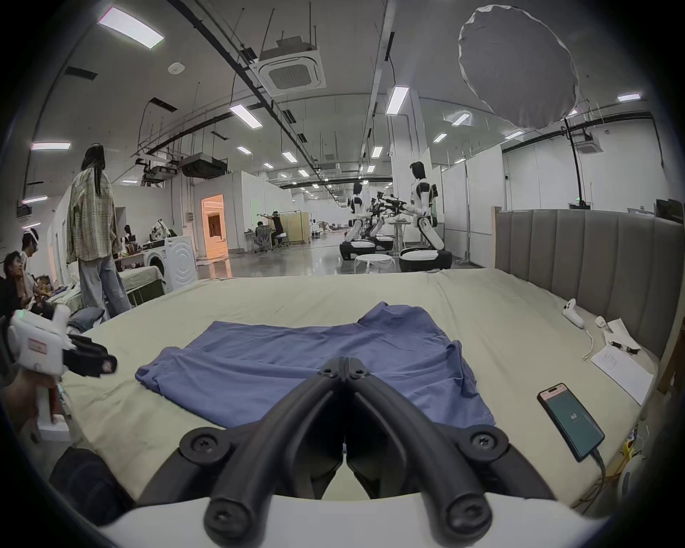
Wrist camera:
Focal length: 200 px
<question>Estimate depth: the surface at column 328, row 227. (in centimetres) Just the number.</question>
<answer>808.8</answer>
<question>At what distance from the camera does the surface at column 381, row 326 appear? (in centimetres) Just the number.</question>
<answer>47.5</answer>
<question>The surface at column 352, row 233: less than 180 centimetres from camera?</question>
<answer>no</answer>
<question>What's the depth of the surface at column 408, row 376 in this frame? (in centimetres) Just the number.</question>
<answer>31.5</answer>
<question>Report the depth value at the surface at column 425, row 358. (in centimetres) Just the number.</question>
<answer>35.1</answer>
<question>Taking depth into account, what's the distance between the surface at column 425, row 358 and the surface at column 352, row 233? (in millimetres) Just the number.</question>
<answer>3907</answer>
